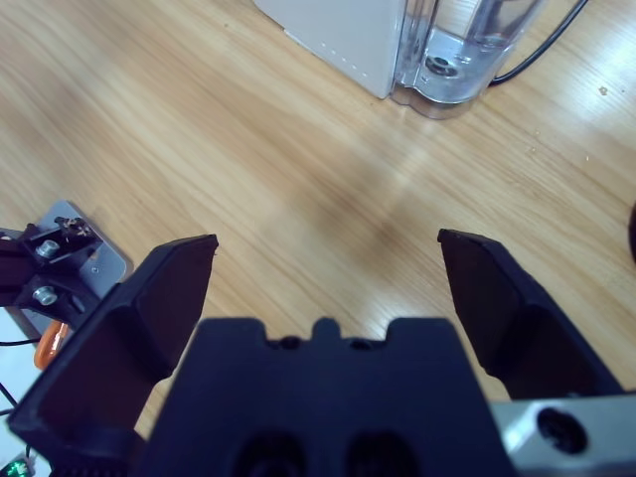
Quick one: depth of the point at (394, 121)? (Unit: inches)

The depth is 10.7 inches.

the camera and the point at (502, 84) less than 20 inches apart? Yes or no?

Yes.

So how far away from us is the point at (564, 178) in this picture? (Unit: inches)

Estimated at 9.8 inches.

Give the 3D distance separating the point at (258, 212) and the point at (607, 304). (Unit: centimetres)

Somewhere around 30.6 centimetres.

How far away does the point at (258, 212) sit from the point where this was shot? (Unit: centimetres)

The depth is 27.6 centimetres.

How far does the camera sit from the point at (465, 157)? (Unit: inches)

Around 10.2 inches.

